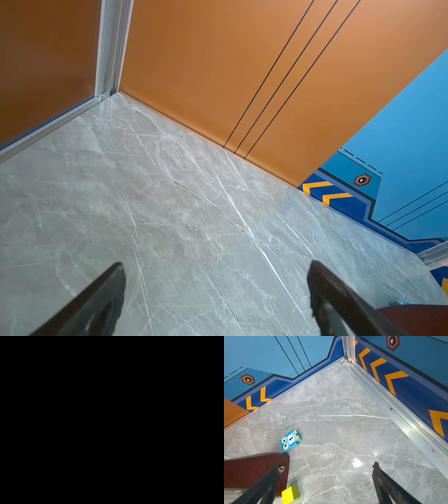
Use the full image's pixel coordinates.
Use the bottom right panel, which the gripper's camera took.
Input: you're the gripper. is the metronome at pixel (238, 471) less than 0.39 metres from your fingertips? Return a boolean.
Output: True
